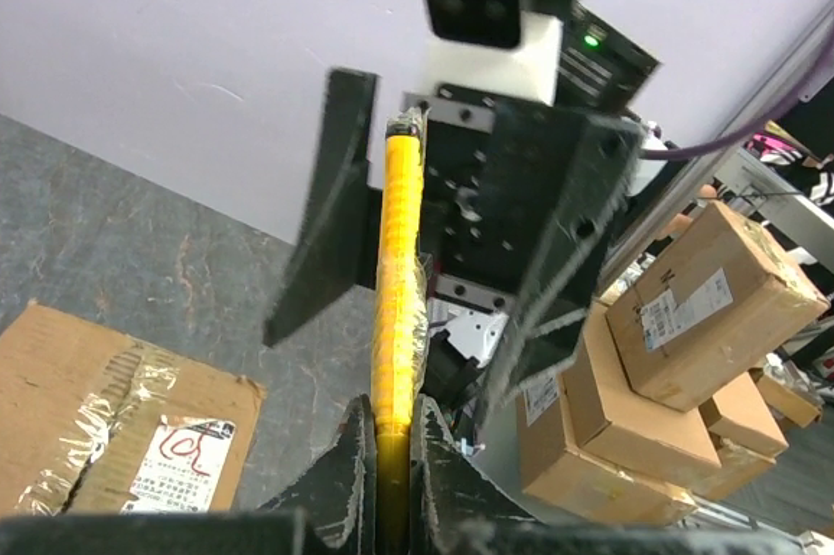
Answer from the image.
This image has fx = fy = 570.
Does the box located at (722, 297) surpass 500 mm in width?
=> no
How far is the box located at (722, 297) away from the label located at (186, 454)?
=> The label located at (186, 454) lies at a distance from the box located at (722, 297) of about 611 mm.
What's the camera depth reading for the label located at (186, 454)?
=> In camera coordinates, the label located at (186, 454) has a depth of 393 mm.
